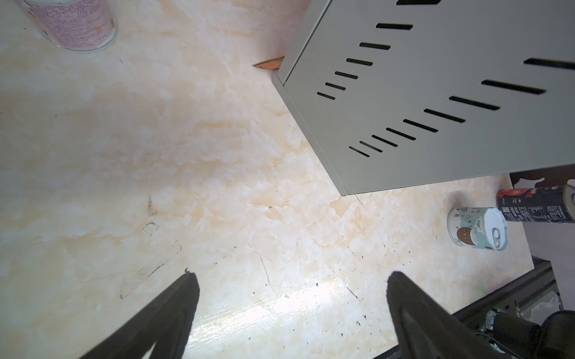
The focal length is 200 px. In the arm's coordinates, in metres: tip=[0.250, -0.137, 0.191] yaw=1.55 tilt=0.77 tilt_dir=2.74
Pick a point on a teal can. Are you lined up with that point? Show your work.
Teal can: pixel (476, 225)
Where the gripper would land if lowered straight down: (240, 245)
Error right in the image: about 0.421 m
Error up in the image: about 0.021 m
Image right, in the arm's axes = (cos(yaw), sin(yaw)) = (cos(1.55), sin(1.55)) = (0.021, 1.000)
Image up, in the arm's axes = (-sin(yaw), cos(yaw)) = (-1.000, 0.021)
Move = error right * image right + error up * image up = 0.421 * (0.021, 1.000) + 0.021 * (-1.000, 0.021) = (-0.012, 0.421) m
New position = tip + move = (0.250, -0.137) + (-0.012, 0.421) = (0.238, 0.284) m
Distance to move = sqrt((-0.012)^2 + 0.421^2) = 0.421 m
Lined up (within 0.02 m)? 0.421 >= 0.02, so no
